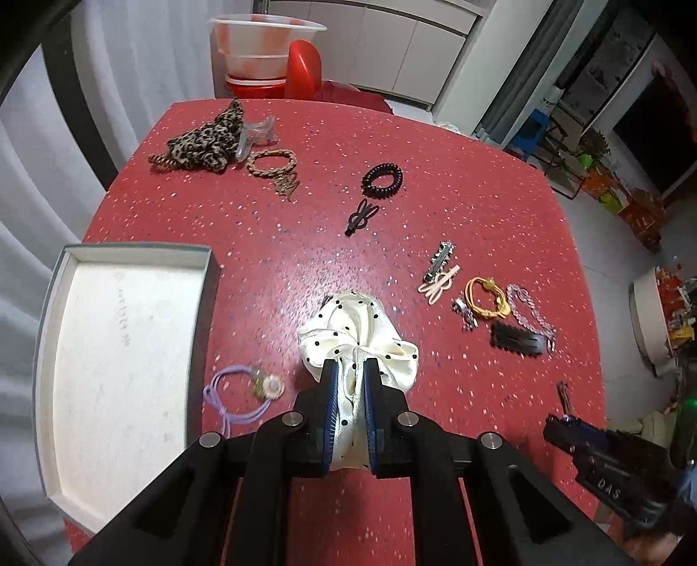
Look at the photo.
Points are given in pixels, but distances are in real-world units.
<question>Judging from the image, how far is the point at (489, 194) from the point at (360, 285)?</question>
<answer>10.3 inches</answer>
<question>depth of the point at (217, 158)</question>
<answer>10.0 inches</answer>
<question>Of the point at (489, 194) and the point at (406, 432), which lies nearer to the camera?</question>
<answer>The point at (406, 432)</answer>
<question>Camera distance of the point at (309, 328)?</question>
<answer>6.0 inches</answer>
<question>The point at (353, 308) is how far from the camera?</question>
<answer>6.2 inches</answer>
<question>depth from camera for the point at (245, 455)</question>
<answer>2.7 inches</answer>
